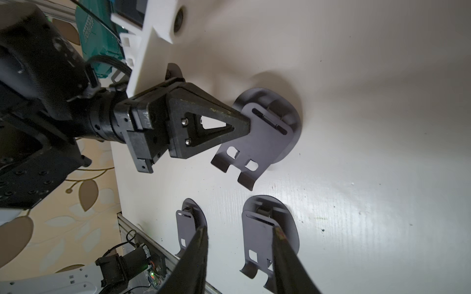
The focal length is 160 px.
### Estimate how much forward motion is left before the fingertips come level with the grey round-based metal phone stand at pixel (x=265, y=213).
89 mm along the approach axis.

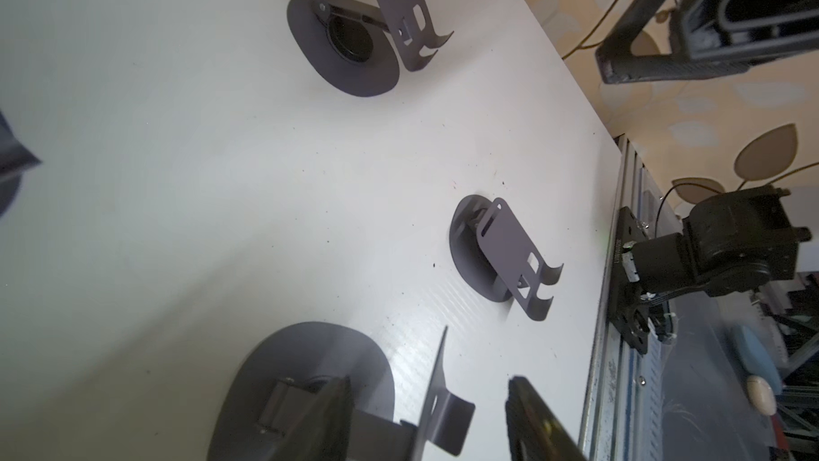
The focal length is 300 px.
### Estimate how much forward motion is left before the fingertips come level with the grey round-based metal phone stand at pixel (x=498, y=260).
131 mm along the approach axis.

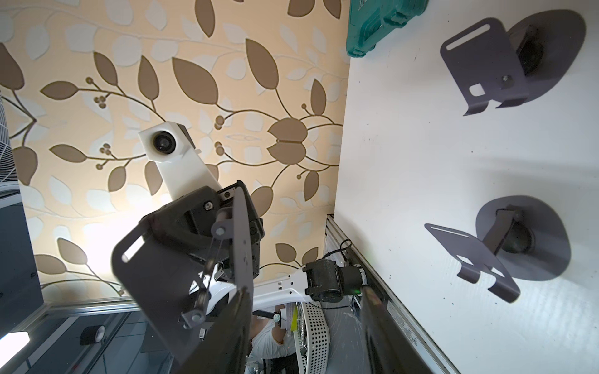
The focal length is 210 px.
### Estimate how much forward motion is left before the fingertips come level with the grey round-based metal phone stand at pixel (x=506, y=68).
161 mm along the approach axis.

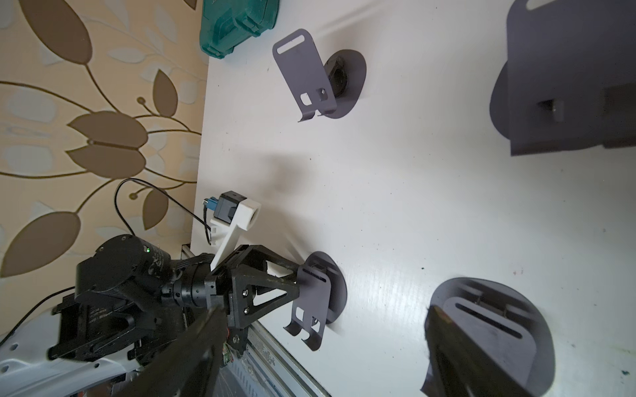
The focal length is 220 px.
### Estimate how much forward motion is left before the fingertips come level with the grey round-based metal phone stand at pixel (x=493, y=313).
50 mm along the approach axis.

